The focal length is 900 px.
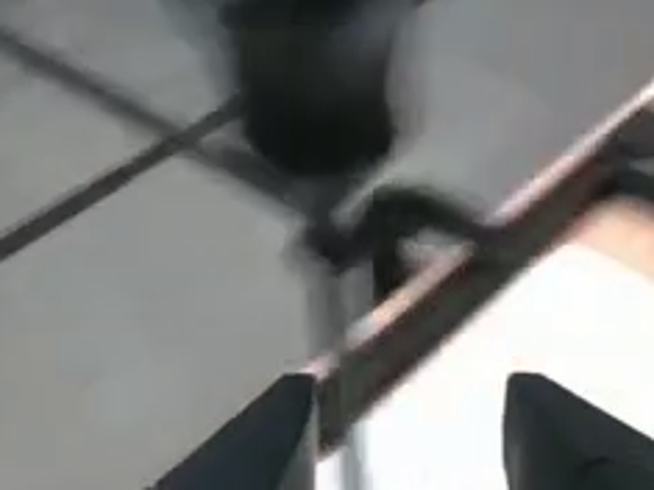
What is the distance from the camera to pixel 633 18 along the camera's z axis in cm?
240.4

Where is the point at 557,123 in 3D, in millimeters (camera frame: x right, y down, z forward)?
(530, -277, 2070)

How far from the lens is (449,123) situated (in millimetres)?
2119

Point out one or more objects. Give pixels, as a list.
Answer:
- thin stem [338, 343]
- black thin-stemmed candle stick holder [313, 34]

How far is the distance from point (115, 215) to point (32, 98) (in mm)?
608

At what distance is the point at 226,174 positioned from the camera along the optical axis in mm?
2075

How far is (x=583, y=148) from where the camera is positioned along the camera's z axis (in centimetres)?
58.6

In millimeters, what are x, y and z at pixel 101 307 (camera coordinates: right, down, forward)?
(-445, 124, 1782)

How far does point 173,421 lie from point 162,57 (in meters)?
1.277

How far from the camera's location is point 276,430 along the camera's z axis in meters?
0.088

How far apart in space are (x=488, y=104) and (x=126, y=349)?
1042 millimetres

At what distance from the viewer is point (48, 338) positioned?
5.676ft

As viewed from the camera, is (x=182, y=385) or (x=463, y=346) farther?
(x=182, y=385)

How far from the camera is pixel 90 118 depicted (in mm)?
2303

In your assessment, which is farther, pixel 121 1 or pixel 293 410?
pixel 121 1

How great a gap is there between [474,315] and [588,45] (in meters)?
1.971

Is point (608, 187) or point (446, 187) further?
point (446, 187)

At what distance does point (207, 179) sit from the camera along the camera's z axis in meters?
2.061
